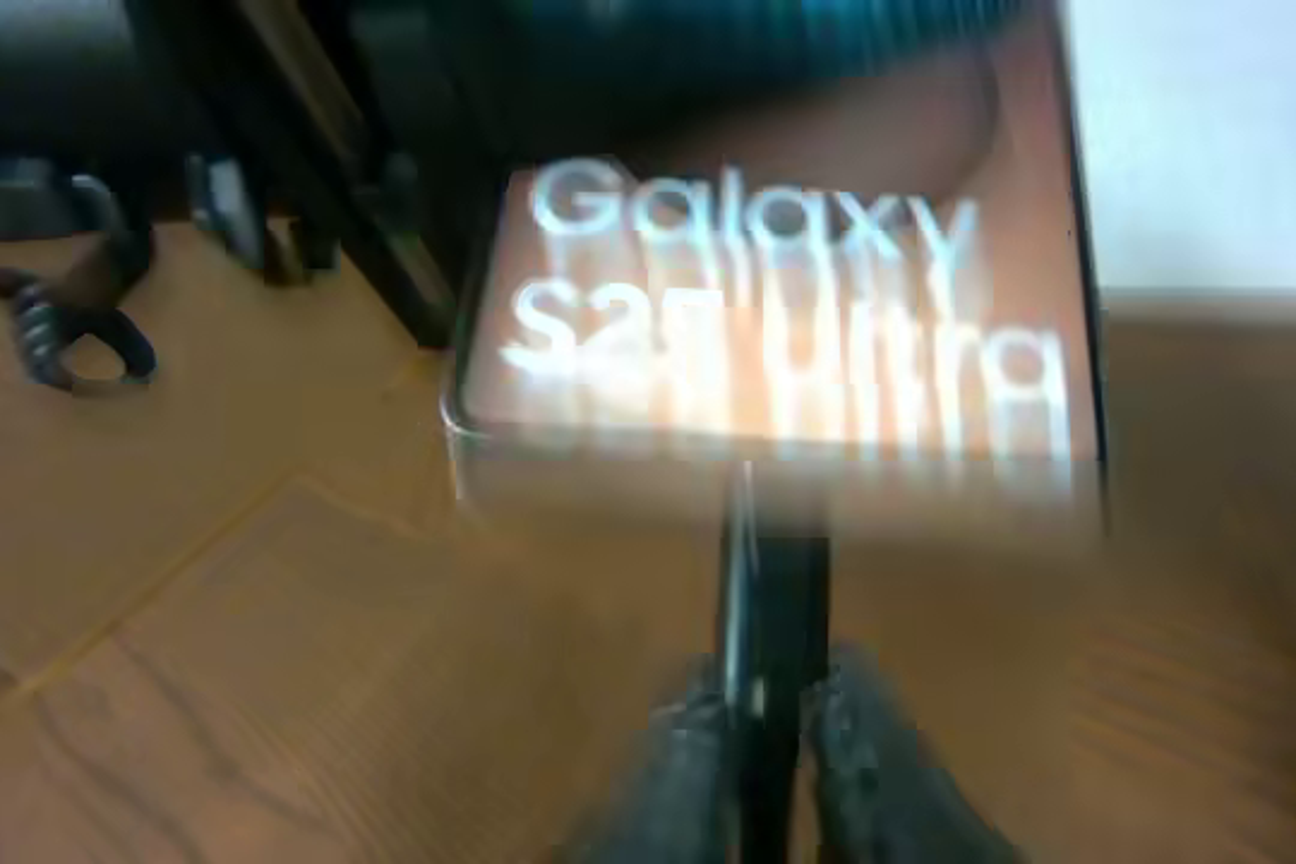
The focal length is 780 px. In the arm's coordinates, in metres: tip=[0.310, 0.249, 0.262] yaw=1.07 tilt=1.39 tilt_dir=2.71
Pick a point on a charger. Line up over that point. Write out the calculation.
Charger: pixel (778, 582)
Going straight down, the gripper lands at: (754, 714)
Error right in the image ≈ 0.008 m
Error up in the image ≈ 0.006 m
Image right, in the arm's axes = (cos(yaw), sin(yaw)) = (cos(1.07), sin(1.07)) = (0.480, 0.877)
Image up, in the arm's axes = (-sin(yaw), cos(yaw)) = (-0.877, 0.480)
Move = error right · image right + error up · image up = 0.008 · (0.480, 0.877) + 0.006 · (-0.877, 0.480) = (-0.001, 0.010) m
New position = tip + move = (0.310, 0.249) + (-0.001, 0.010) = (0.309, 0.259) m
Length of the move = √((-0.001)² + 0.010²) = 0.010 m
Lined up to begin with (within 0.02 m)? 0.010 < 0.02, so yes
